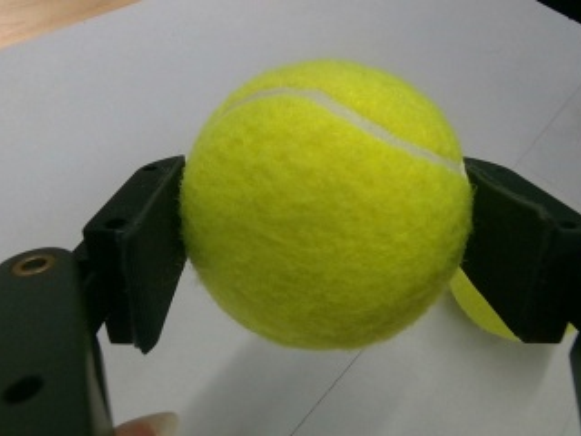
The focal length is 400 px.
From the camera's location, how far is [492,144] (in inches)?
11.24

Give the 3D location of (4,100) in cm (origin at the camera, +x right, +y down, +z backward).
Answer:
(-17.7, -7.3, -24.4)

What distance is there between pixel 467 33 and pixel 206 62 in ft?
0.813

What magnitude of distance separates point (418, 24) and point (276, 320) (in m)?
0.360

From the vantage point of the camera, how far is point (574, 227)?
75mm

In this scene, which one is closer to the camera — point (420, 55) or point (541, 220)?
point (541, 220)

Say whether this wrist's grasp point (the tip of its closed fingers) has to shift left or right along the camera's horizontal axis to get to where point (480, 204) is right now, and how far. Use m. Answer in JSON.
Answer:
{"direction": "right", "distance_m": 0.041}

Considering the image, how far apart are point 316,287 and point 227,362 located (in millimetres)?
114

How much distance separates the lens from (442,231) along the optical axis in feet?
0.275

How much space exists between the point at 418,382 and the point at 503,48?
12.86 inches

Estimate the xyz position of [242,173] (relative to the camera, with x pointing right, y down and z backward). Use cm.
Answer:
(-1.0, -0.9, -8.1)

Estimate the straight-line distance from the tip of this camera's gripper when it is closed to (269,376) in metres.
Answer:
0.104

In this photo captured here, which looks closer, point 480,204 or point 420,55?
point 480,204

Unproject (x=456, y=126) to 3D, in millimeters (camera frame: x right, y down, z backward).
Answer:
(123, -68, -290)

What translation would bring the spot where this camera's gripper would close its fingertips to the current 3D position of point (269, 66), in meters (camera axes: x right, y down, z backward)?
(-0.021, -0.109, -0.188)

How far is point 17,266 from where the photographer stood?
7.4 centimetres

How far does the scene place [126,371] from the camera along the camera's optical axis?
17.0 cm

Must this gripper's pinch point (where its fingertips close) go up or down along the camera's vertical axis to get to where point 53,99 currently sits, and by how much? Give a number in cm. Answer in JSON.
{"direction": "up", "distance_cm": 7.1}

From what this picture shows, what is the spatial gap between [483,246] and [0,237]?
0.709 feet

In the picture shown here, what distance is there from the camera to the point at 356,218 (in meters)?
0.077

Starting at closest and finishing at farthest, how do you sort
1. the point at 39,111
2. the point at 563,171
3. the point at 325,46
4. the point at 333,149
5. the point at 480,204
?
the point at 333,149 → the point at 480,204 → the point at 39,111 → the point at 563,171 → the point at 325,46

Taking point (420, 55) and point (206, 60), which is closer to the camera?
point (206, 60)

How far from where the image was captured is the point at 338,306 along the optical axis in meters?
0.083

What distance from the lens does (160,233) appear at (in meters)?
0.089

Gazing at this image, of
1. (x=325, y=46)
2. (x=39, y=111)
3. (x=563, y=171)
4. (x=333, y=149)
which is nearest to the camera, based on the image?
(x=333, y=149)

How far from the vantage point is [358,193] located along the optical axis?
77mm

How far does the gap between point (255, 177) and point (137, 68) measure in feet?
0.789
